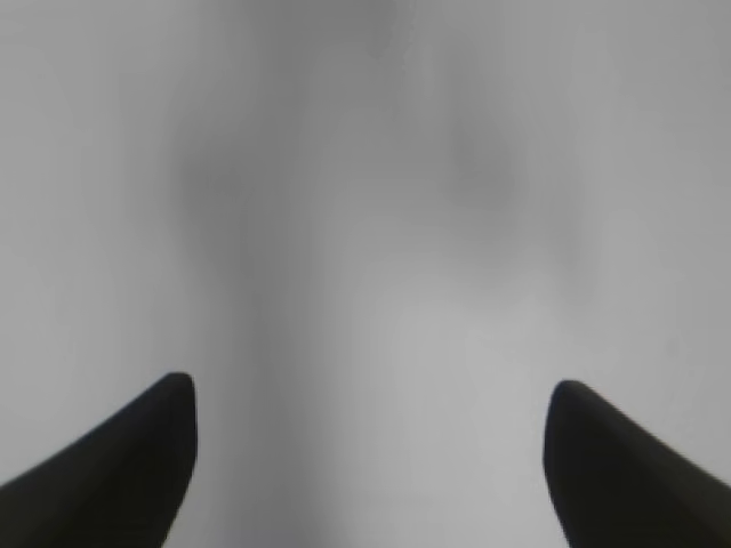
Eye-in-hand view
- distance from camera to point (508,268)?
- around 212 mm
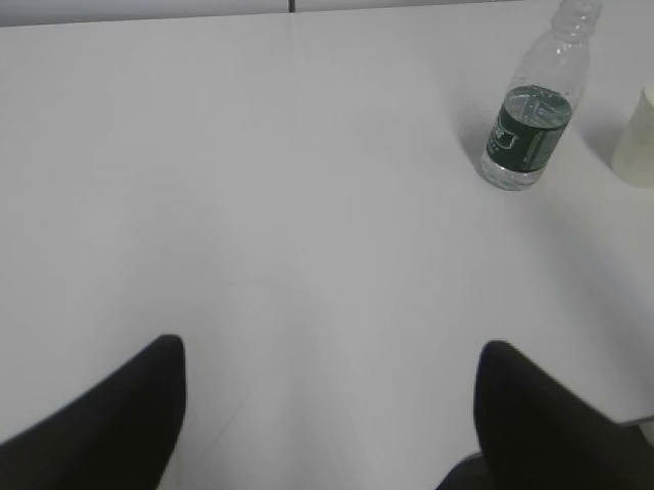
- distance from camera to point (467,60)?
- around 592 mm
